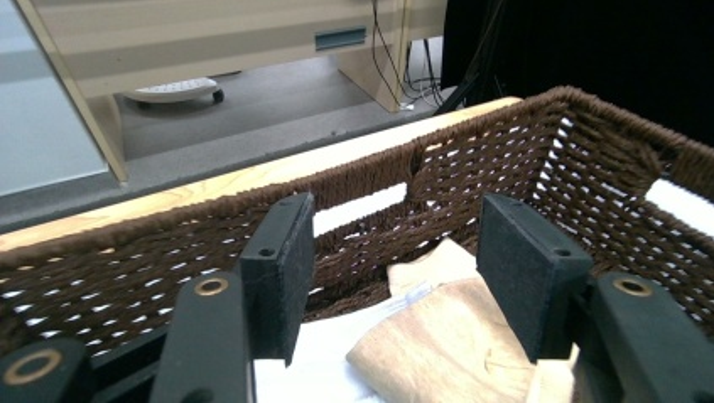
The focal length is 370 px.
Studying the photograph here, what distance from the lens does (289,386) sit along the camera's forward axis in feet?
0.664

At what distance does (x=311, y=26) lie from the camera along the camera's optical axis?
1.319 meters

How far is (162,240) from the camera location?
18.3 cm

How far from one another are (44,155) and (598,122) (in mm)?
1475

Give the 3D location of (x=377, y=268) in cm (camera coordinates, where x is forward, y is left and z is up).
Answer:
(28.6, -1.6, -5.3)

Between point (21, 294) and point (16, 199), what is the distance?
4.699ft

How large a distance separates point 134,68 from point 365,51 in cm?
98.5

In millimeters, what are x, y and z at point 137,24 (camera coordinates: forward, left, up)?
(1080, 652, 526)

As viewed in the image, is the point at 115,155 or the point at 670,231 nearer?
the point at 670,231

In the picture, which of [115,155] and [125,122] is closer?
[115,155]

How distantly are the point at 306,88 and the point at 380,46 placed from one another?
0.540 meters

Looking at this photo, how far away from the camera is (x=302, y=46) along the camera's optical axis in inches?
53.30

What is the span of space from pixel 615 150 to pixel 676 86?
1080 mm

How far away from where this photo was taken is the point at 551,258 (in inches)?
2.75

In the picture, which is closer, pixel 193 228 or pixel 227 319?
pixel 227 319

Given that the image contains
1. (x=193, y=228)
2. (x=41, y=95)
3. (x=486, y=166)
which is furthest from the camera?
(x=41, y=95)

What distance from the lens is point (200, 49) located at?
1.201 meters

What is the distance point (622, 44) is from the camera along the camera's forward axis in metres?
1.106

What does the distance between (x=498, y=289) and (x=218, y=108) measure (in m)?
1.839

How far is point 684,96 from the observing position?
1012mm

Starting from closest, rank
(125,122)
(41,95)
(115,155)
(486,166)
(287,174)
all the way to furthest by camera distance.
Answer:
(486,166), (287,174), (41,95), (115,155), (125,122)

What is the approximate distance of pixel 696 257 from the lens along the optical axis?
0.779 feet

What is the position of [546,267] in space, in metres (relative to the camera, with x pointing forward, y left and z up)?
(0.071, -0.037, -0.013)
